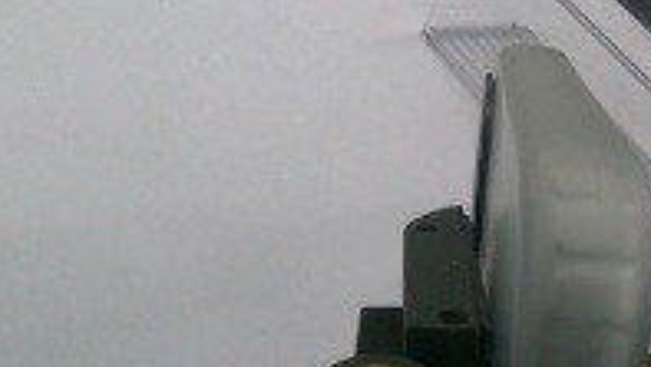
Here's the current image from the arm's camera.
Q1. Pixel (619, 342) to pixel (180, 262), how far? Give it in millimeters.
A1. 203 millimeters.

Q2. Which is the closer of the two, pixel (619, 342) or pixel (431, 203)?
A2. Pixel (619, 342).

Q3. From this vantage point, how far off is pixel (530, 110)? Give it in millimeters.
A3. 82 millimeters.

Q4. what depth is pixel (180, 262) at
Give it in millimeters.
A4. 250 millimeters.

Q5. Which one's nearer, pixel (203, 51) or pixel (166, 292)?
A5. Pixel (166, 292).

